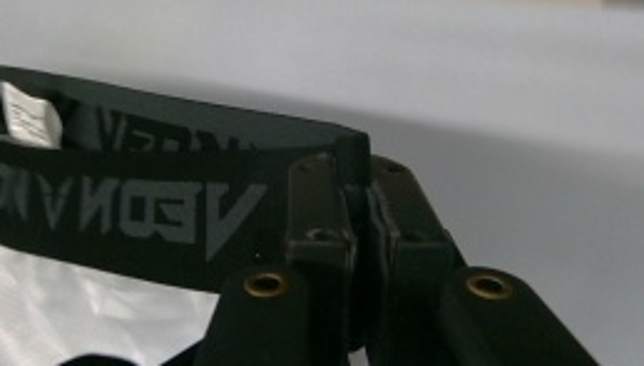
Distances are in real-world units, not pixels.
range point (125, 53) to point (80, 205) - 23.7 cm
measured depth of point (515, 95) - 23.4 cm
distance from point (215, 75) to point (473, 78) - 15.3 cm
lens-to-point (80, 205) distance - 16.5 cm
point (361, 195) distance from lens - 9.7 cm
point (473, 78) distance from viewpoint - 24.6 cm
